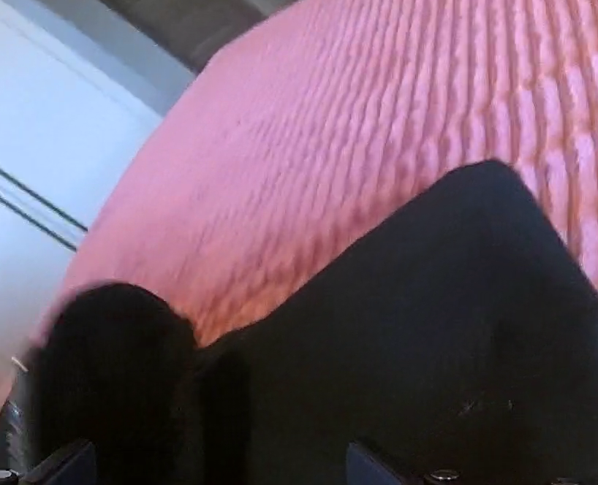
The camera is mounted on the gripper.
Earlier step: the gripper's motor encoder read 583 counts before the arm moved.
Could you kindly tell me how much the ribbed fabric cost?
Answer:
Sorry, I can't tell from a photo.
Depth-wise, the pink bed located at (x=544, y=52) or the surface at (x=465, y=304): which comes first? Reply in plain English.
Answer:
The surface at (x=465, y=304), it seems.
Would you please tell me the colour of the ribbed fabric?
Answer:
Pink.
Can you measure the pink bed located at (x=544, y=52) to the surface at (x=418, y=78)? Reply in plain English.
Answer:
~3.8 inches
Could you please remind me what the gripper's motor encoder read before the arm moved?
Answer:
The gripper's motor encoder read 583 counts.
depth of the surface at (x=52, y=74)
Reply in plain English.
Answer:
Maybe 60.9 inches.
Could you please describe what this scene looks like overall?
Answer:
A large surface covered in ribbed pink fabric, which looks like a bed, fills much of the view. Dark black shapes cover the lower part of the photo, and a pale surface with thin dark lines is at the upper left. The view is tilted and somewhat blurry.
